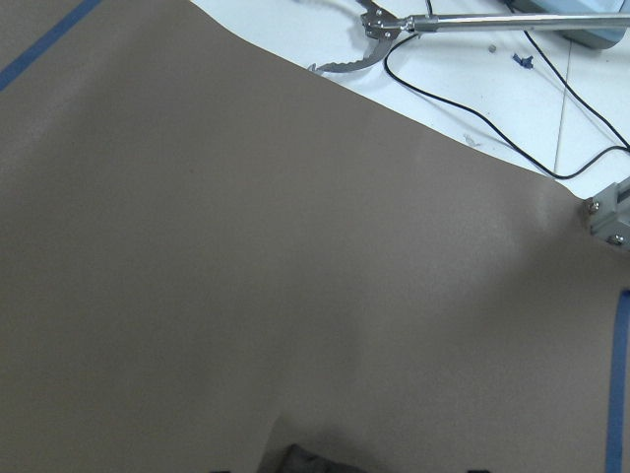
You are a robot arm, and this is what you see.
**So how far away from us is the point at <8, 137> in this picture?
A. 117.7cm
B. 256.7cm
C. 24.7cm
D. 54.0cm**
C

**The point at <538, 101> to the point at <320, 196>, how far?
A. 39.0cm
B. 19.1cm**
A

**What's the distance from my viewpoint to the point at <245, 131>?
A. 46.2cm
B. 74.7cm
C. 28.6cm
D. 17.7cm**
C

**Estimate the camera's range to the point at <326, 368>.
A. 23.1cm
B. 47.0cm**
A

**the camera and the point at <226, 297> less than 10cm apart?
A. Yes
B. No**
B

